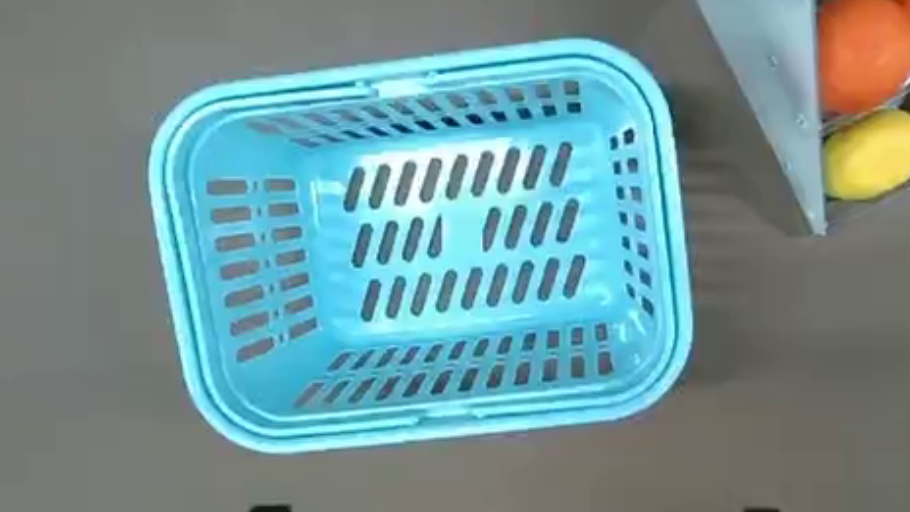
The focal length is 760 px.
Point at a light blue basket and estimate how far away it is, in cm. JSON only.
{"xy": [426, 248], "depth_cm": 64.4}
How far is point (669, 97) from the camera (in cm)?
62.6
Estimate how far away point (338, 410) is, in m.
0.500
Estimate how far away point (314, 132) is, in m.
0.554
